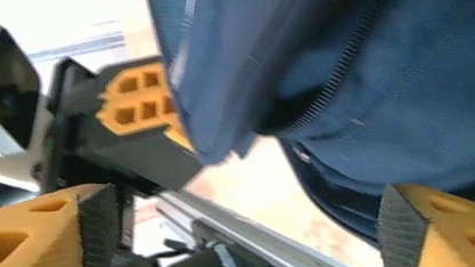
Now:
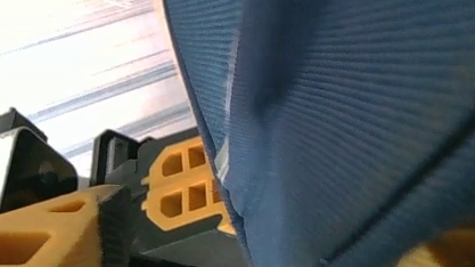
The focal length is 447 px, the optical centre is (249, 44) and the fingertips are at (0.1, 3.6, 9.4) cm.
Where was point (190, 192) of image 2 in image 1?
[143, 106]
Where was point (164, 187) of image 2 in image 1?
[119, 101]
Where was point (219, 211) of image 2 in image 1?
[167, 120]
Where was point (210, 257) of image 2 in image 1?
[153, 165]
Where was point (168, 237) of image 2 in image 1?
[119, 139]
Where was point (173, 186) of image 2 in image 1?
[127, 101]
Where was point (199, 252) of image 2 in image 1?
[145, 158]
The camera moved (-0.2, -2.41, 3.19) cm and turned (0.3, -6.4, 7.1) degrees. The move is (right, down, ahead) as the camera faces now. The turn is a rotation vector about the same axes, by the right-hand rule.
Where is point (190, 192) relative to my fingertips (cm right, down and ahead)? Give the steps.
Match in image 1: (143, 106)
Lens distortion: small
Corrected for the turn = (143, 106) rotated by (-0.3, 6.4, -7.1) degrees = (203, 117)
Disparity in y = 117 - 192 = -75 px
Pixels from centre = 117 - 44 = 73 px
Depth = (focal length × move down - pixels from centre × move ahead) / disparity = (447 × (-2.41) - 73 × 3.19) / (-75) = (-1077.27 - 232.87) / (-75) = -1310.14 / (-75) = 17.5 cm
Right of the camera = (x - centre x) × depth / focal length = (190 - 249) × 17.5 / 447 = -2.3 cm
Down from the camera = (y - centre y) × depth / focal length = (192 - 44) × 17.5 / 447 = 5.8 cm
Offset = (right, down, depth) - fingertips = (-2.3, 5.8, 17.5) - (0.1, 3.6, 9.4) = (-2.4, 2.2, 8.1) cm
Between the fingers? no
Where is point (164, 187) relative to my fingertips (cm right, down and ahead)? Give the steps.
Match in image 1: (119, 101)
Lens distortion: small
Corrected for the turn = (119, 101) rotated by (-0.3, 6.4, -7.1) degrees = (179, 114)
Disparity in y = 114 - 187 = -73 px
Pixels from centre = 114 - 44 = 70 px
Depth = (focal length × move down - pixels from centre × move ahead) / disparity = (447 × (-2.41) - 70 × 3.19) / (-73) = (-1077.27 - 223.3) / (-73) = -1300.57 / (-73) = 17.8 cm
Right of the camera = (x - centre x) × depth / focal length = (164 - 249) × 17.8 / 447 = -3.4 cm
Down from the camera = (y - centre y) × depth / focal length = (187 - 44) × 17.8 / 447 = 5.7 cm
Offset = (right, down, depth) - fingertips = (-3.4, 5.7, 17.8) - (0.1, 3.6, 9.4) = (-3.5, 2.1, 8.4) cm
Between the fingers? no
